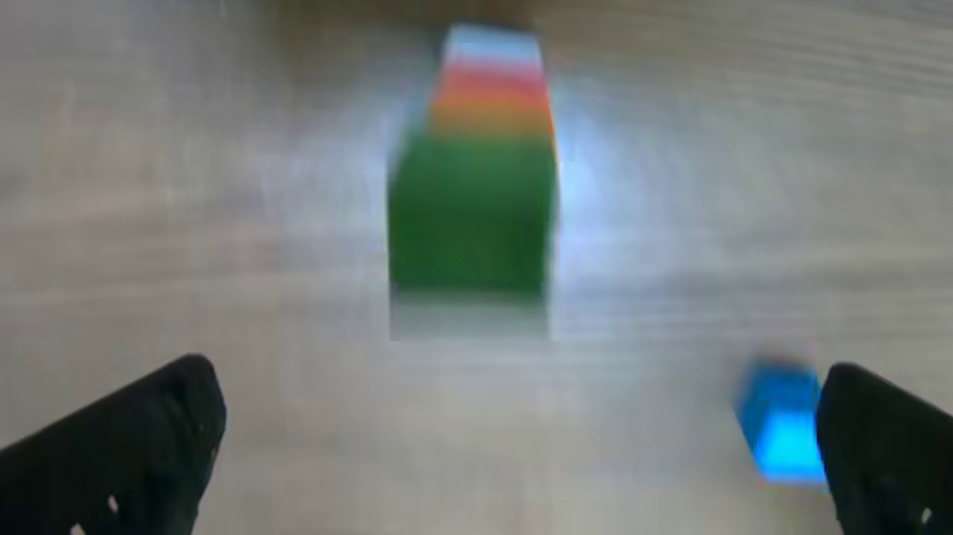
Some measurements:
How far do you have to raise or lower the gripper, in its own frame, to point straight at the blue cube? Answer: The gripper-frame vertical offset from the gripper line to the blue cube comes out to 0.093 meters down.
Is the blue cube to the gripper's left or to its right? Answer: From the hand's current position, the blue cube is to the right.
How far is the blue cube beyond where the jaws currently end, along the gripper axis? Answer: Along where the gripper points, the separation between its tips and the blue cube is 0.086 meters.
